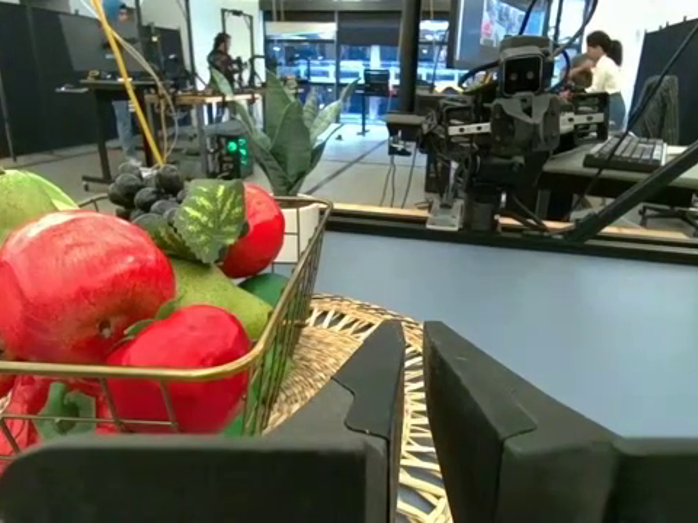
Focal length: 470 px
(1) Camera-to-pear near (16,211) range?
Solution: It's roughly 27.2 cm from the lens.
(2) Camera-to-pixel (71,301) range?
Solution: It's roughly 21.3 cm from the lens.
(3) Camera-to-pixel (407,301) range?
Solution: It's roughly 53.3 cm from the lens.
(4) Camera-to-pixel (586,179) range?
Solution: It's roughly 96.9 cm from the lens.
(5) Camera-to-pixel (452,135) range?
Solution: It's roughly 59.0 cm from the lens.
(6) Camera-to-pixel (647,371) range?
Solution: It's roughly 40.6 cm from the lens.
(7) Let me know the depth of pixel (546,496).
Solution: It's roughly 4.6 cm from the lens.
